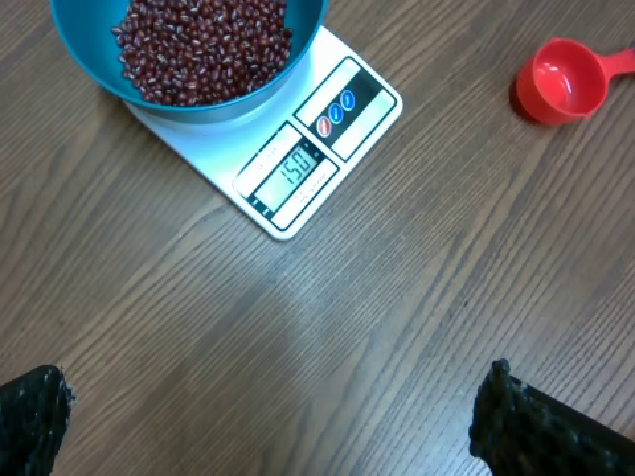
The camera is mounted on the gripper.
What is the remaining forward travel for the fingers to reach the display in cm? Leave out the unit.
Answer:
24.8
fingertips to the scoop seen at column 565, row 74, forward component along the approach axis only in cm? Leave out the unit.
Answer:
30.5
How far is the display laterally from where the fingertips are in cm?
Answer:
1.1 to the right
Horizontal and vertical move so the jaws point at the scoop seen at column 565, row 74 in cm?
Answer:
23.7 to the right, 4.0 up
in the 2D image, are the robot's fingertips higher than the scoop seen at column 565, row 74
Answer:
no
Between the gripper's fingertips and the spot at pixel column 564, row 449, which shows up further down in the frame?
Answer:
the spot at pixel column 564, row 449
